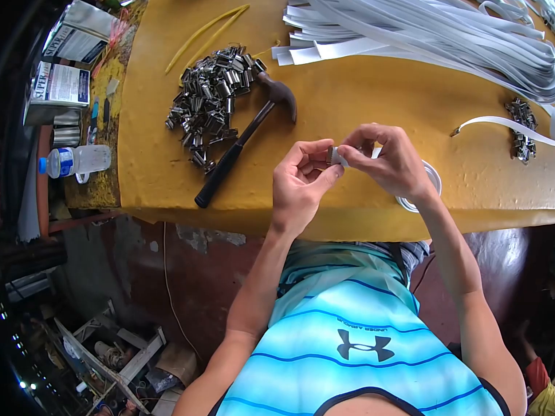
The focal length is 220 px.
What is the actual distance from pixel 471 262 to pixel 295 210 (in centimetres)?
29.6

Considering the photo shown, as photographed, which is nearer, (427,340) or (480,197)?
(427,340)

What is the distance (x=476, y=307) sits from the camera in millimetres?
214

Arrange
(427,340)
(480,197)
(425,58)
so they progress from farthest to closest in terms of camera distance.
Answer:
(480,197)
(425,58)
(427,340)

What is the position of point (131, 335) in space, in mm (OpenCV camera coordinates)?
(-1407, 1136, 1481)

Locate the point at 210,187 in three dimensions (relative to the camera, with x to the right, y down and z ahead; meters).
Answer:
(-0.116, -0.035, 0.374)

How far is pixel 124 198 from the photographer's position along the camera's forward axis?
0.448 m

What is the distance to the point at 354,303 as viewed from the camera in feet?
1.028

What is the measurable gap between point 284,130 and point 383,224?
23.6 cm

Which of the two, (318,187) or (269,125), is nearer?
(318,187)

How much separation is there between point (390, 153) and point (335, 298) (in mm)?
227

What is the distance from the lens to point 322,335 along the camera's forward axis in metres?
0.250

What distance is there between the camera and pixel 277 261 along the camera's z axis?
319 mm

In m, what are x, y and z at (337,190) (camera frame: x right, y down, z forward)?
(0.094, -0.028, 0.344)

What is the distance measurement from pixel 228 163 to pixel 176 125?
0.463 ft

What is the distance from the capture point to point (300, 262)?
461 mm

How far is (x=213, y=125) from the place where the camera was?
1.151 ft

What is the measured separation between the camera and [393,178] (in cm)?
23.6

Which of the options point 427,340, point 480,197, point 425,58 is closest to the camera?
point 427,340

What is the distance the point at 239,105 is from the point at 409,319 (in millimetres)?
461

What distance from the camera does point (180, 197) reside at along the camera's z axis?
0.410 m

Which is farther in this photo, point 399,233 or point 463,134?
point 399,233

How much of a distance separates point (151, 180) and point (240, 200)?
0.214 m
